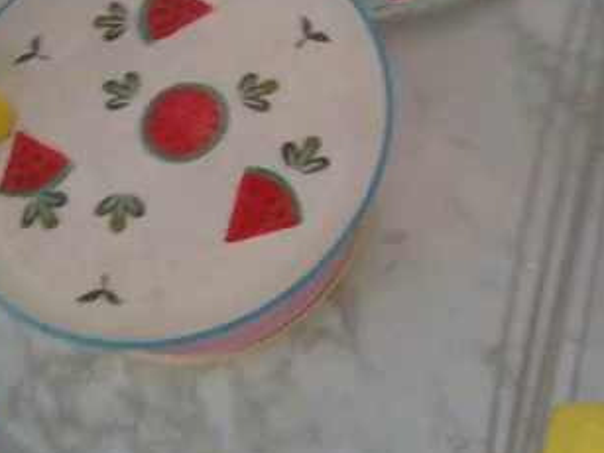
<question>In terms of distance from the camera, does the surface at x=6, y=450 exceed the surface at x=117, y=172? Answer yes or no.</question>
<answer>yes</answer>
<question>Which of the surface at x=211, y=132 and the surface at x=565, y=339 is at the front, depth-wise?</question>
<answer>surface at x=211, y=132</answer>
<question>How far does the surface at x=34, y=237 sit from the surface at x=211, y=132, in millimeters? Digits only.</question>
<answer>88</answer>
